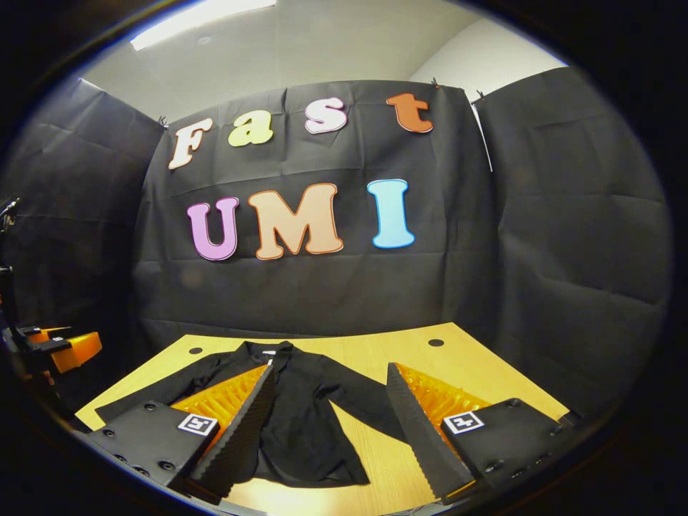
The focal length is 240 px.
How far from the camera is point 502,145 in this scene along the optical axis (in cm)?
78.5

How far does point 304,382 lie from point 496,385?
502mm

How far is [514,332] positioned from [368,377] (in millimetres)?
713

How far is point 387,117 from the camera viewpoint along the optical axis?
2.913ft

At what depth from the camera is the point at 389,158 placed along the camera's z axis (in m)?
0.892

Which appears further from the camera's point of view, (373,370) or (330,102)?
(330,102)

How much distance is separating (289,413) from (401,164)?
40.19 inches

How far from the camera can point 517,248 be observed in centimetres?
79.1

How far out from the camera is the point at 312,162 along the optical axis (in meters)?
0.920

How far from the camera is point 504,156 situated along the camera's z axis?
0.795 meters

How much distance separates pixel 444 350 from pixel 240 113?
1508 mm

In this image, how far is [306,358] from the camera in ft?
2.126

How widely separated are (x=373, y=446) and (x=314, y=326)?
2.212 ft

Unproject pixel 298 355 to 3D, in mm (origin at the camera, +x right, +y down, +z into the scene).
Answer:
(-139, 340, 668)

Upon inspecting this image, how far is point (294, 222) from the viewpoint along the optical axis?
0.925 metres

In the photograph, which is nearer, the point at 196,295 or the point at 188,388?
the point at 188,388

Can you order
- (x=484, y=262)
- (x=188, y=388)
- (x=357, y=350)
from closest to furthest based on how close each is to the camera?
(x=188, y=388), (x=357, y=350), (x=484, y=262)

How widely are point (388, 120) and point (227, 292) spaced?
1.149 metres

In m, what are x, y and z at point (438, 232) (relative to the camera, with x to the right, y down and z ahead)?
(0.371, -0.121, 0.877)

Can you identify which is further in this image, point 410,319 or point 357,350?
point 410,319

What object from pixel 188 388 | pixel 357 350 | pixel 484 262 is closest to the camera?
pixel 188 388

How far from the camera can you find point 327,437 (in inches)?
12.61

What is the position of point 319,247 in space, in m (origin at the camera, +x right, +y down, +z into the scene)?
(-0.095, -0.049, 0.925)
